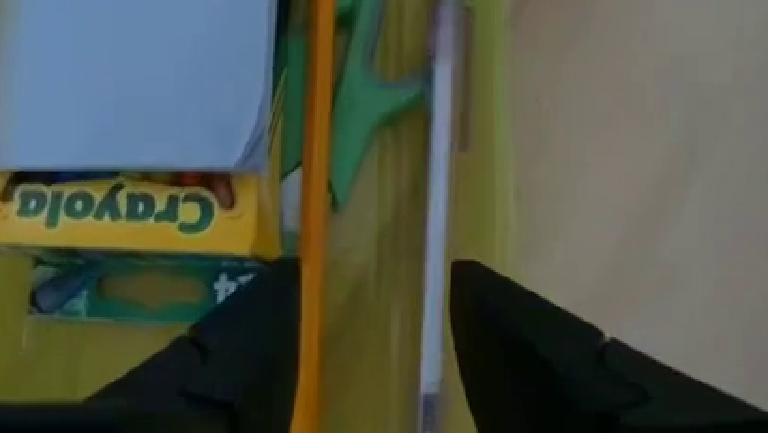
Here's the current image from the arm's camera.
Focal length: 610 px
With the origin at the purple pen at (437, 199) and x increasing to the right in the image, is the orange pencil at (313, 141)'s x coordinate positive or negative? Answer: negative
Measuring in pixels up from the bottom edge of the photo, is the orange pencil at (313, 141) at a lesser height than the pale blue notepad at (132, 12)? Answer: yes
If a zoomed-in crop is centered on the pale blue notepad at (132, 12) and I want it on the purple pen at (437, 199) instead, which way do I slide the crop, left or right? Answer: right
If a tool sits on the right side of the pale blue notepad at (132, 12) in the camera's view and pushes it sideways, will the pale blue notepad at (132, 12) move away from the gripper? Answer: yes
